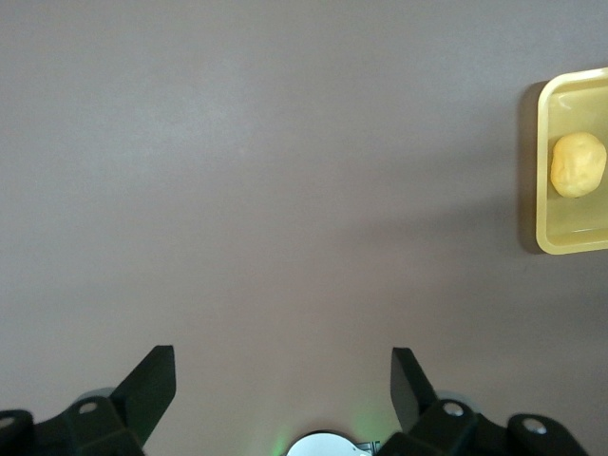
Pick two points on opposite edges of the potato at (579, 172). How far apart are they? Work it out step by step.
True span ~ 9.1 cm
Edges: (579, 132), (579, 197)
Span in the image = 197 - 132 = 65 px
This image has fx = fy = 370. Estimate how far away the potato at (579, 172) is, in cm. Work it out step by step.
Depth = focal length * true span / span in the image = 370 * 9.1 / 65 = 51.8 cm
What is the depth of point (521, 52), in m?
0.516
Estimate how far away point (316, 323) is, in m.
0.628
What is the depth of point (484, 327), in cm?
61.9
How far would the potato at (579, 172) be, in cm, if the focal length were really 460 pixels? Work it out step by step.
Depth = focal length * true span / span in the image = 460 * 9.1 / 65 = 64.4 cm
